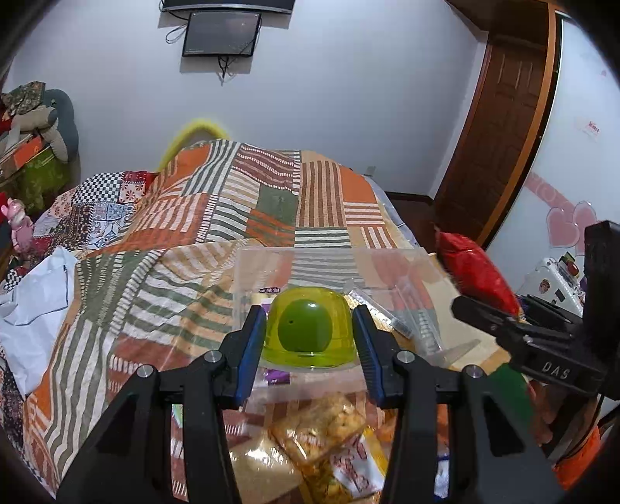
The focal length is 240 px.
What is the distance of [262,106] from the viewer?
122.9 centimetres

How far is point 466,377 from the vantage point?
6.0 cm

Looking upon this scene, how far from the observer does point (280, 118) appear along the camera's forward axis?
4.329 ft

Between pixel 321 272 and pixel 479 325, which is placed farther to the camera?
pixel 321 272

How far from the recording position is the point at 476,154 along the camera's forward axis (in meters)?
1.589

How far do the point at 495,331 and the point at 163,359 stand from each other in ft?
0.963

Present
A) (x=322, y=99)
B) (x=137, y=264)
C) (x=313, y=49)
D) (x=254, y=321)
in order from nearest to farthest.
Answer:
1. (x=254, y=321)
2. (x=137, y=264)
3. (x=313, y=49)
4. (x=322, y=99)

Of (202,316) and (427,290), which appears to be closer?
(202,316)

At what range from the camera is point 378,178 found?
191.0cm

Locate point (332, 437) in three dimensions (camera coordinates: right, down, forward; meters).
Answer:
(0.019, 0.159, 0.156)

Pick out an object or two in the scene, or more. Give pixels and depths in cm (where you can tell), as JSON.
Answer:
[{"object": "green jelly cup", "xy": [309, 328], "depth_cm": 11.7}, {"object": "clear bin", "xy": [407, 271]}]

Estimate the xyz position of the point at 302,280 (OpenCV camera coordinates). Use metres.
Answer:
(-0.011, 0.037, 0.301)

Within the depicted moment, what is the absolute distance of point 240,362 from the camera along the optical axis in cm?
7.6

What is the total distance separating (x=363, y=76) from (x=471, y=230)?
150.7 centimetres

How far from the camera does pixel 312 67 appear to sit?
3.728 ft

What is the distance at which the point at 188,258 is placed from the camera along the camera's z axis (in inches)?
12.30

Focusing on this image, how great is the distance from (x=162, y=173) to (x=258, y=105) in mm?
884

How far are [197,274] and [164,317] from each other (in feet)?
0.278
